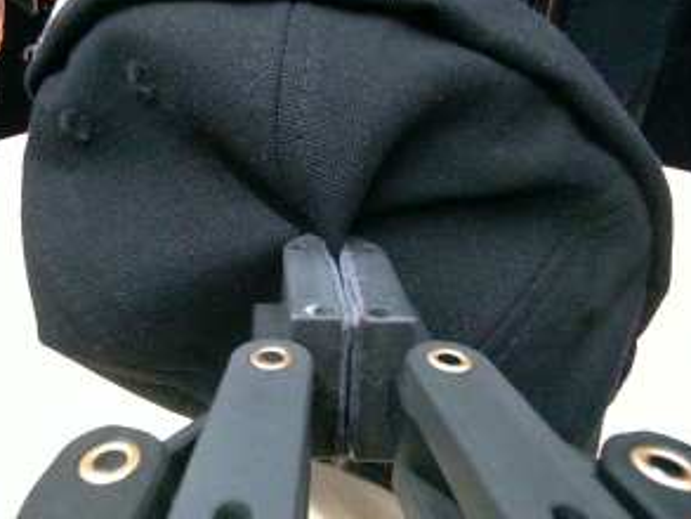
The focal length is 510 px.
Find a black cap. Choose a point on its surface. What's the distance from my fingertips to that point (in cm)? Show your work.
Where the fingertips would meet: pixel (317, 265), depth ≈ 11.2 cm
Black cap: pixel (331, 95), depth ≈ 9.7 cm
Ahead = object depth - fingertip depth = 9.7 - 11.2 = -1.5 cm
Right of the fingertips ≈ 0.1 cm
Down from the fingertips ≈ -3.3 cm
Straight-line distance = sqrt(ahead^2 + right^2 + down^2) = sqrt((-1.5)^2 + 0.1^2 + (-3.3)^2) = 3.6 cm
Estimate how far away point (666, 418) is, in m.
0.239
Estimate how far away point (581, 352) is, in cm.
11.6
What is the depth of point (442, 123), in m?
0.104
